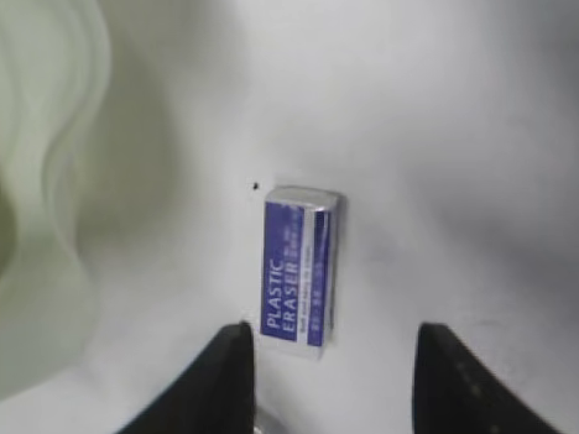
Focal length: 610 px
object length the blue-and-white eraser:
0.052m.
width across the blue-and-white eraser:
0.022m.
